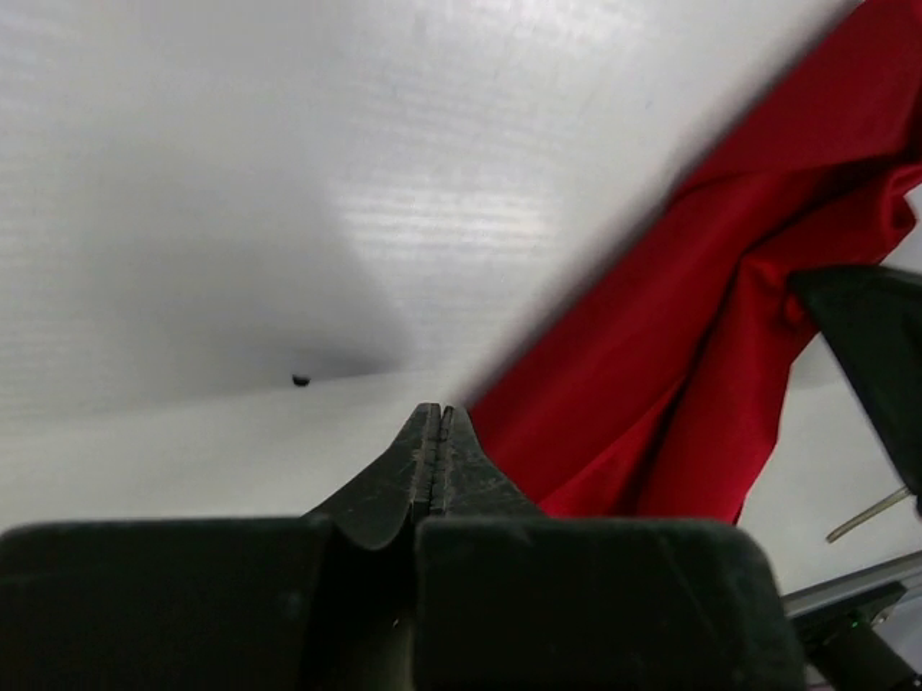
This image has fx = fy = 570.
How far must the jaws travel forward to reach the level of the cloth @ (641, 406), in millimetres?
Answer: 32mm ahead.
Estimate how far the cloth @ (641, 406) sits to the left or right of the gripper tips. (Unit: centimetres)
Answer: 7.0cm right.
